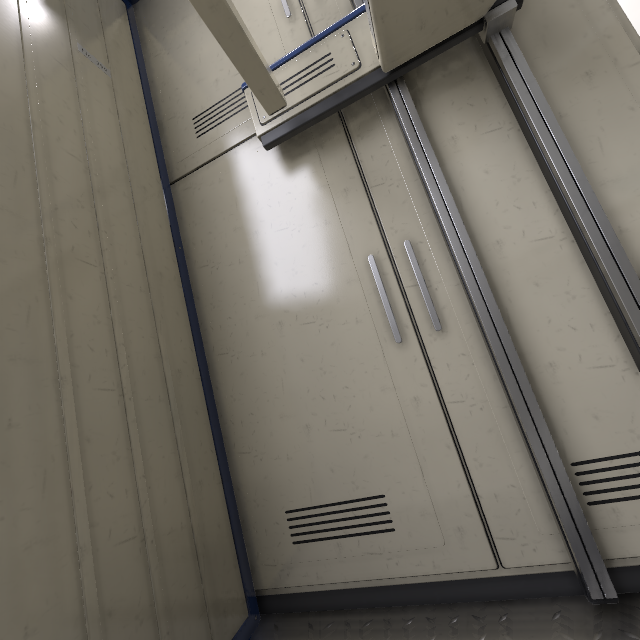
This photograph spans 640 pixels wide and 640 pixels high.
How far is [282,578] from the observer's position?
1.571 feet

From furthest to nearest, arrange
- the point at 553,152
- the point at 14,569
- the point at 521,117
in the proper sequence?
the point at 521,117 → the point at 553,152 → the point at 14,569

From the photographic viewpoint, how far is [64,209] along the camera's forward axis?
1.348 ft

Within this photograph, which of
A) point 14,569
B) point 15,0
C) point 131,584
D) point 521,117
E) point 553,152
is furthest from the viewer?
point 15,0

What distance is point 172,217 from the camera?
610mm

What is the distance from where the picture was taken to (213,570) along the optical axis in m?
0.44

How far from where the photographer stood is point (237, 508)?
20.26 inches

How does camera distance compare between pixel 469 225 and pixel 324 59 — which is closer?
pixel 469 225

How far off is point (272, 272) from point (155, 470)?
13.08 inches

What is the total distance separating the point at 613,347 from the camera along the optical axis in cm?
37.0

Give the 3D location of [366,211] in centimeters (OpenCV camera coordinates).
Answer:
(7.3, -17.0, 49.2)

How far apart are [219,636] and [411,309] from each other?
508 millimetres

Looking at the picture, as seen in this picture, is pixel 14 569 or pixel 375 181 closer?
pixel 14 569

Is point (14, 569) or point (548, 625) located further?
point (548, 625)

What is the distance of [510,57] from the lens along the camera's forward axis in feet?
1.36

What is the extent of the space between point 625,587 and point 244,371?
54.9 cm

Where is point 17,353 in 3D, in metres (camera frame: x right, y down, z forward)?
(-0.302, 0.033, 0.314)

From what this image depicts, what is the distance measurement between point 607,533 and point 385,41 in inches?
25.49

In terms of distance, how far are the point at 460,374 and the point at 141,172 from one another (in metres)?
0.64

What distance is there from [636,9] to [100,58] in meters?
2.47

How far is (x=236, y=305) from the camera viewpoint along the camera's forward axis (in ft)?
1.82

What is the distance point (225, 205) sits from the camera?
0.58 meters

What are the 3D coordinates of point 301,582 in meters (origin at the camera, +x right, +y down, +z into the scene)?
(-0.028, 0.391, 0.468)
